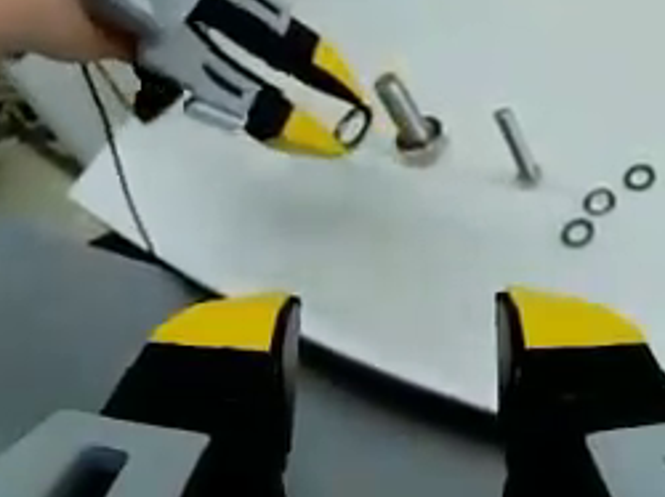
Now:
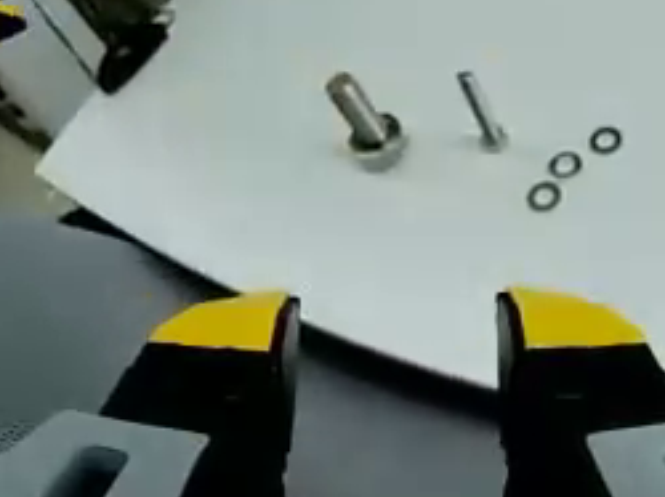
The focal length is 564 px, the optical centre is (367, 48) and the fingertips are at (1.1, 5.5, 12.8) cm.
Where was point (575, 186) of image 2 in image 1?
[608, 222]
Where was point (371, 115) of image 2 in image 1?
[414, 114]
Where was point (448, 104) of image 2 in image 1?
[485, 140]
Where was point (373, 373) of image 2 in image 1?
[389, 399]
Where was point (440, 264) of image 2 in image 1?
[468, 296]
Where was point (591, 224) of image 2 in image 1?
[625, 259]
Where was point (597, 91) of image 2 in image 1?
[631, 128]
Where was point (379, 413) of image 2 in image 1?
[392, 438]
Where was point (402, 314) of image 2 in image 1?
[423, 347]
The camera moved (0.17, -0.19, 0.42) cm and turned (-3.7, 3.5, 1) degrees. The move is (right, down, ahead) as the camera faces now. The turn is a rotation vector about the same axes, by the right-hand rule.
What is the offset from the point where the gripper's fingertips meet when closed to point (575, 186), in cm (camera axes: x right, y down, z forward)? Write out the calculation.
In image 1: (608, 222)
Lens distortion: too large to triangulate
Estimated depth ≈ 29.0 cm
Right of the camera ≈ 11.4 cm
Down from the camera ≈ 7.6 cm
Offset = (right, down, depth) - fingertips = (11.4, 7.6, 29.0) - (1.1, 5.5, 12.8) = (10.3, 2.1, 16.2) cm
Between the fingers? no
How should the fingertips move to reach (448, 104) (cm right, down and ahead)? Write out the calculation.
In image 1: (485, 140)
Lens distortion: small
Without the rotation = (485, 140) rotated by (3.7, -3.5, -1) degrees = (450, 100)
Disparity in y = 100 - 104 = -4 px, too small to triangulate
Estimated depth ≈ 38.2 cm
Right of the camera = (x - centre x) · depth / focal length = (448 - 367) · 38.2 / 564 = 5.5 cm
Down from the camera = (y - centre y) · depth / focal length = (104 - 48) · 38.2 / 564 = 3.8 cm
Offset = (right, down, depth) - fingertips = (5.5, 3.8, 38.2) - (1.1, 5.5, 12.8) = (4.4, -1.7, 25.4) cm
Between the fingers? no
